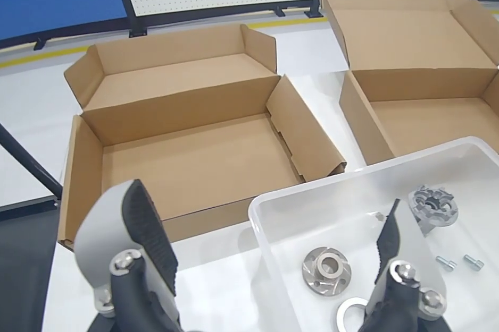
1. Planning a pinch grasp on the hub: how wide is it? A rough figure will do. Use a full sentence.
Side to side, the width of the hub is about 56 millimeters.
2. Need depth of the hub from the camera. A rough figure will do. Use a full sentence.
As far as I can tell, the hub is 304 millimeters from the camera.
